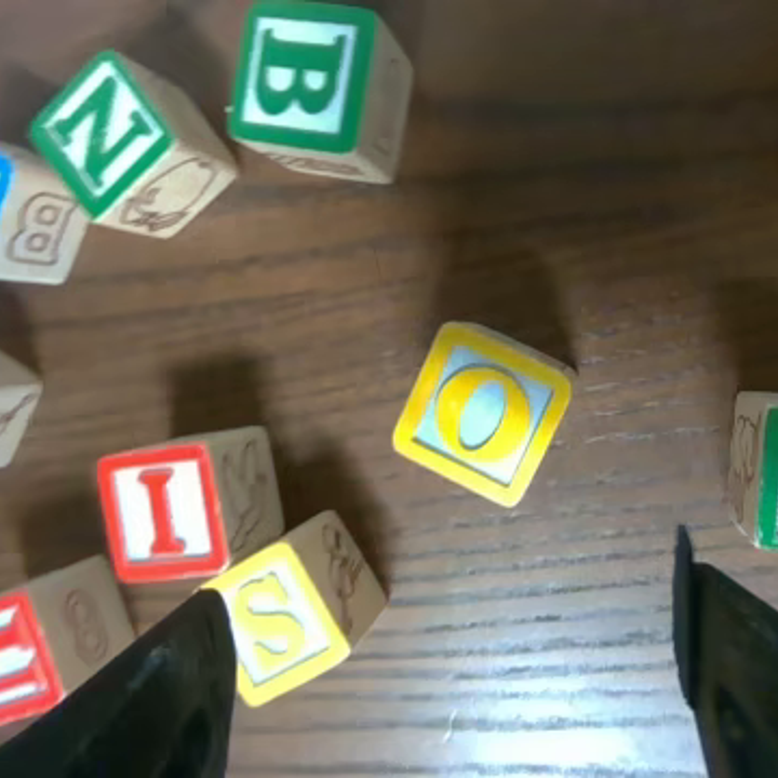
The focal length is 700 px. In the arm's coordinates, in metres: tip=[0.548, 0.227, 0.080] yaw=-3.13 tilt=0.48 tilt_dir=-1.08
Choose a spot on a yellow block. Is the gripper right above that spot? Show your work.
Yellow block: at (474, 359)
Spot straight below the gripper: (512, 525)
Error right in the picture ≈ -0.004 m
Error up in the picture ≈ 0.040 m
Picture right, in the arm's axes = (cos(yaw), sin(yaw)) = (cos(-3.13), sin(-3.13)) = (-1.000, -0.012)
Picture up, in the arm's axes = (-sin(yaw), cos(yaw)) = (0.012, -1.000)
Move = error right × picture right + error up × picture up = -0.004 × (-1.000, -0.012) + 0.040 × (0.012, -1.000) = (0.004, -0.040) m
Target = tip + move = (0.548, 0.227) + (0.004, -0.040) = (0.552, 0.187) m
Distance to move = √(0.004² + (-0.040)²) = 0.040 m
Lined up (within 0.02 m)? 0.040 ≥ 0.02, so no
